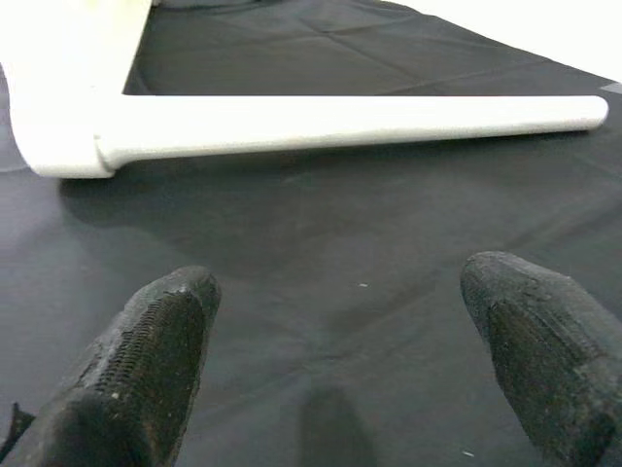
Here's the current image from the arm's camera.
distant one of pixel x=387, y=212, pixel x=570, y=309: pixel x=387, y=212
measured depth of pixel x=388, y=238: 9 in
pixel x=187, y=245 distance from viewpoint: 9 in
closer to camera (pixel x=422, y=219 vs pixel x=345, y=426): pixel x=345, y=426
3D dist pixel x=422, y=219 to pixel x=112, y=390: 9 in
